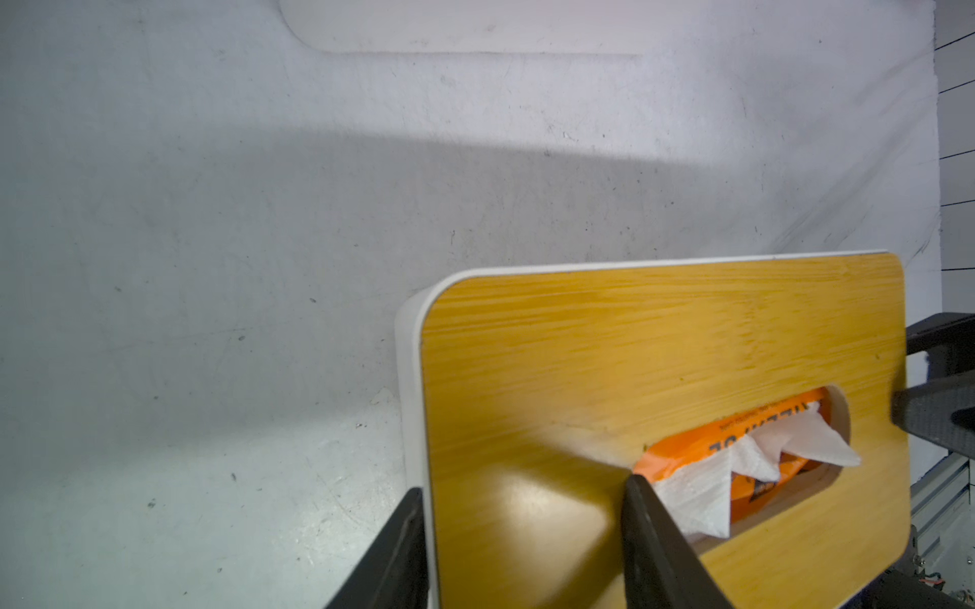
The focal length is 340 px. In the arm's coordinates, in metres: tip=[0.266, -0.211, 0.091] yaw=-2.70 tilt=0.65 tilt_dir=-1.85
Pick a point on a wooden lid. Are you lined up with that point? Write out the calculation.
Wooden lid: at (633, 343)
Spot straight below the gripper: (504, 499)
Error right in the image: about 0.028 m
Error up in the image: about 0.040 m
Image right, in the arm's axes = (cos(yaw), sin(yaw)) = (cos(-2.70), sin(-2.70)) = (-0.904, -0.427)
Image up, in the arm's axes = (-sin(yaw), cos(yaw)) = (0.427, -0.904)
Move = error right * image right + error up * image up = 0.028 * (-0.904, -0.427) + 0.040 * (0.427, -0.904) = (-0.008, -0.048) m
Goal = tip + move = (0.266, -0.211) + (-0.008, -0.048) = (0.258, -0.259) m
Distance to move = sqrt((-0.008)^2 + (-0.048)^2) = 0.049 m
Lined up (within 0.02 m)? 0.049 >= 0.02, so no
